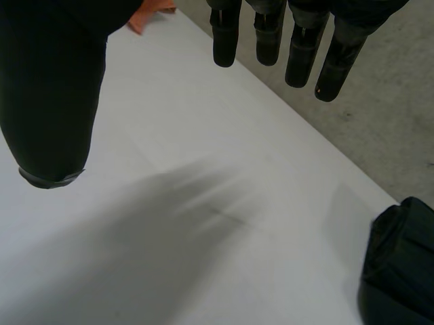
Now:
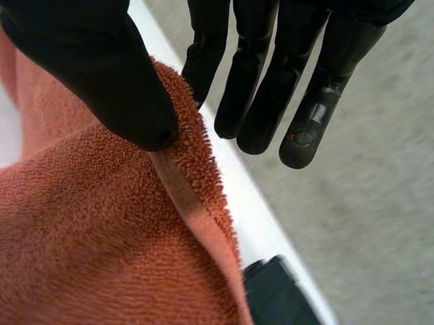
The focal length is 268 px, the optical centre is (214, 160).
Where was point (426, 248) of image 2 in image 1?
out of view
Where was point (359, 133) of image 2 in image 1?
out of view
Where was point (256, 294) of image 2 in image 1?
[424, 234]
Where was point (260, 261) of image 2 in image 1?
[394, 206]
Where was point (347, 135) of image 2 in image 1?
out of view
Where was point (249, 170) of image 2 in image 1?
[322, 131]
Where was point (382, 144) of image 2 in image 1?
out of view
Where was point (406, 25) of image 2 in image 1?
out of view
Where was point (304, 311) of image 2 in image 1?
out of view
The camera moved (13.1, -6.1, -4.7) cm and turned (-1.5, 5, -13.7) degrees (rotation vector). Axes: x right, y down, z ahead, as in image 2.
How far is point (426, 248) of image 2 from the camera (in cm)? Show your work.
In image 1: out of view, so can't triangulate
Depth ~ 55.6 cm
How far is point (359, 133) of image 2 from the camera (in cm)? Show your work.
In image 1: out of view, so can't triangulate
Depth ~ 60.1 cm
